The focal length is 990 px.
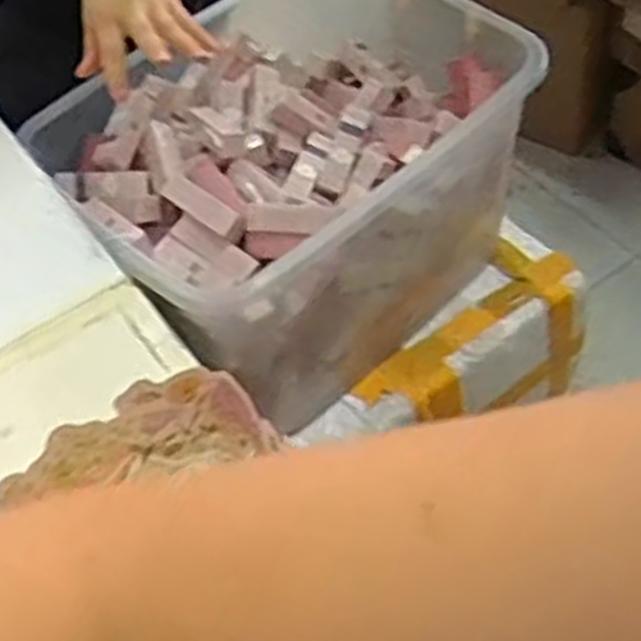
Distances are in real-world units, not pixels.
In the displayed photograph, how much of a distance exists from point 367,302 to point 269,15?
0.495 metres

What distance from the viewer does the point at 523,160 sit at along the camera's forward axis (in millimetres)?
1889

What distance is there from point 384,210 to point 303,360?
21.4 centimetres

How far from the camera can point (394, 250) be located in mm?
1189

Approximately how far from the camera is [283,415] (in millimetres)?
1270

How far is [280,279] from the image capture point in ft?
3.598

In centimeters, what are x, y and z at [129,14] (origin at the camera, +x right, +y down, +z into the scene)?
(-16.0, -25.8, 83.2)

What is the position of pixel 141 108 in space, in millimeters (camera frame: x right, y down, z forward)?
(-223, -266, 1234)

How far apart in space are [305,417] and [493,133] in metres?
0.436

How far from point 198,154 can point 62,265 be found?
343mm

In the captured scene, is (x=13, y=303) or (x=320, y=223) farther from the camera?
(x=320, y=223)

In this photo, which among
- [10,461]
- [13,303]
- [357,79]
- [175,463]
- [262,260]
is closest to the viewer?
[175,463]

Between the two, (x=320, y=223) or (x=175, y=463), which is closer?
(x=175, y=463)

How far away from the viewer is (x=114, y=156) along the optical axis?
122.8cm

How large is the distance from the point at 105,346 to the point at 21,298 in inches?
4.12

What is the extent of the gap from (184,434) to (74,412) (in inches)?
6.66

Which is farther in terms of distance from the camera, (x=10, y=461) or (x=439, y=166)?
(x=439, y=166)

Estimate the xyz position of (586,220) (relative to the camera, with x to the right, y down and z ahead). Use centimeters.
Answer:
(51.5, -19.4, 189.0)

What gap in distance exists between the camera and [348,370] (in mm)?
1296

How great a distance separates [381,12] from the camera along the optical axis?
134.6 centimetres

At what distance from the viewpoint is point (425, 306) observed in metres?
1.348

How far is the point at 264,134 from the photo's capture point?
4.059 feet

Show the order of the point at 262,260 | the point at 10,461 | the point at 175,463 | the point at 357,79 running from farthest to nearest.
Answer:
the point at 357,79
the point at 262,260
the point at 10,461
the point at 175,463
